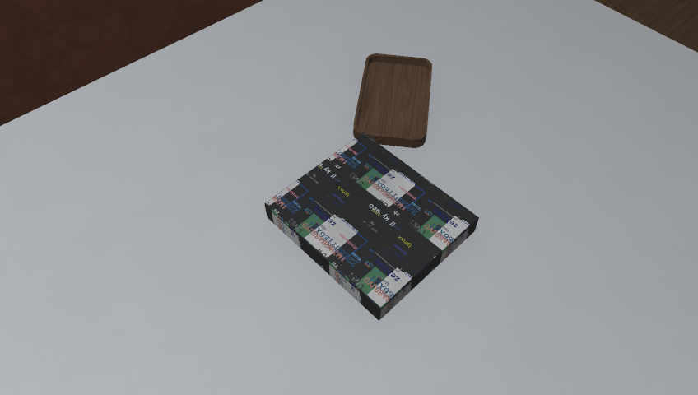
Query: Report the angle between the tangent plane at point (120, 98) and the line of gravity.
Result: 90°
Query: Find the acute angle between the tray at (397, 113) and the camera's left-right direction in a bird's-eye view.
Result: 82°
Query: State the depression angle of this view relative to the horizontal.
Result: 53°
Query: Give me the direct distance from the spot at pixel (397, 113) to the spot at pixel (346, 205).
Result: 17 centimeters
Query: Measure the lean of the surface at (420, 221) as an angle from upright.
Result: 90°
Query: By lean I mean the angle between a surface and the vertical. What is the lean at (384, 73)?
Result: 90°
